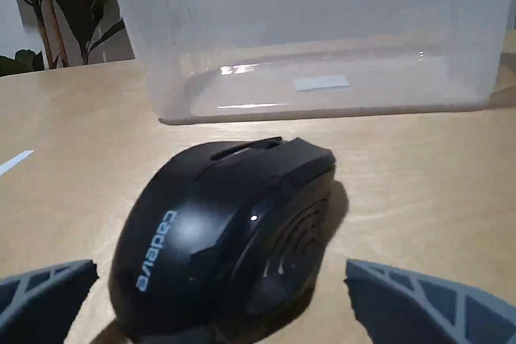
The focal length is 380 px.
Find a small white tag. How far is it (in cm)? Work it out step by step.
Pixel: (327, 81)
Opposite edges: (294, 85), (347, 80)
Span in the image = √((347 - 294)² + (85 - 80)²) = 53 px
Physical span ≈ 3.5 cm
Distance from the camera = focal length × physical span / span in the image = 380 × 3.5 / 53 = 25.1 cm
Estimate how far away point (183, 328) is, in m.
0.100
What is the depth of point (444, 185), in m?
0.169
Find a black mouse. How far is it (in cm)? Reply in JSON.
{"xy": [218, 254], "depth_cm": 10.1}
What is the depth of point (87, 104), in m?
0.388
